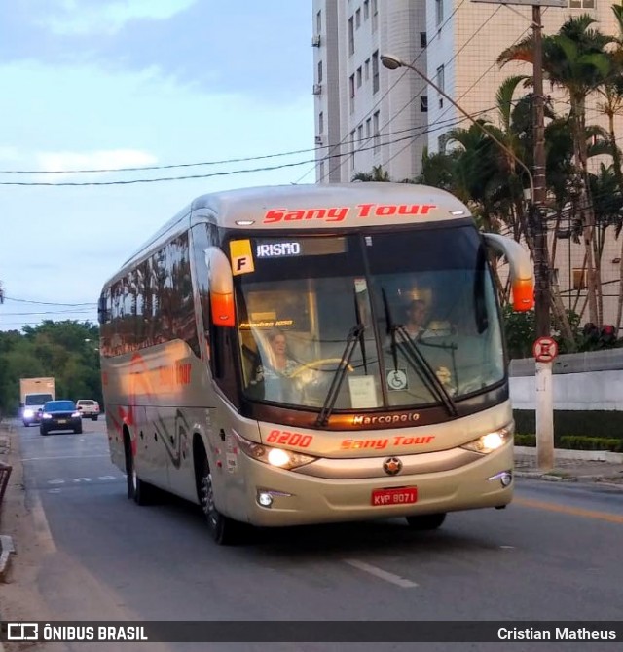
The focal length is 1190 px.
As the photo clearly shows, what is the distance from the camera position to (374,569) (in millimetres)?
10508

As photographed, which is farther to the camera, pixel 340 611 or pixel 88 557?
pixel 88 557

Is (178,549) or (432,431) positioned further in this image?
(178,549)

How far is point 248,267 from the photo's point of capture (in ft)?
36.3

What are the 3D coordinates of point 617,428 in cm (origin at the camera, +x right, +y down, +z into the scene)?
(677, 226, 2625)

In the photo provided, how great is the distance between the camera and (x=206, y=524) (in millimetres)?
14938

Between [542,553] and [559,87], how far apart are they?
23.5 m

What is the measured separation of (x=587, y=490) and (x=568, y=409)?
10.1 metres

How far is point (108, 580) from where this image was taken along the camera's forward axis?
35.8 ft

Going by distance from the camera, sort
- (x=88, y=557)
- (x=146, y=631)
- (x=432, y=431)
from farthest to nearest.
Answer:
(x=88, y=557)
(x=432, y=431)
(x=146, y=631)

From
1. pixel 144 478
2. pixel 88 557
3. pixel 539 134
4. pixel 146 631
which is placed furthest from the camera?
pixel 539 134

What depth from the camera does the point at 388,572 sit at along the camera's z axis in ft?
33.9

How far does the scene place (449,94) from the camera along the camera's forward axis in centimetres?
4600

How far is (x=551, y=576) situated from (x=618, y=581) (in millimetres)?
559

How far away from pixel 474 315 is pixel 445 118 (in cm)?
3664

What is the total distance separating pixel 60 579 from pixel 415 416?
3.67 m

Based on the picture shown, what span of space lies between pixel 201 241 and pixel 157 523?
15.6 feet

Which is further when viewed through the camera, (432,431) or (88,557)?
(88,557)

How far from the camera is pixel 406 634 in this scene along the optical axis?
790 cm

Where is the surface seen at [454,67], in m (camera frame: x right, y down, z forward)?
(5.42, -9.81, 45.12)

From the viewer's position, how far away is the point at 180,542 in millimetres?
13344

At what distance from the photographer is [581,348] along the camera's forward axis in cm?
3369

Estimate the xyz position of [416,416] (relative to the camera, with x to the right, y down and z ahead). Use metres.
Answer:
(0.94, 0.81, 10.62)
